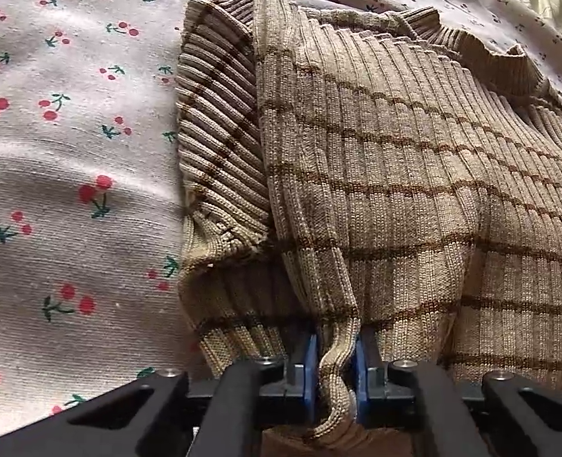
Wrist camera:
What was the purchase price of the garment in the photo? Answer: The photo cannot show its price.
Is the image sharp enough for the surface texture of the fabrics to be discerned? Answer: Yes, the image is sharp enough that the texture of the fabrics is visible.
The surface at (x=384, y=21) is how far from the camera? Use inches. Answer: Approximately 11 in.
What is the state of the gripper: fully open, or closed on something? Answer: Closed on a fold of fabric.
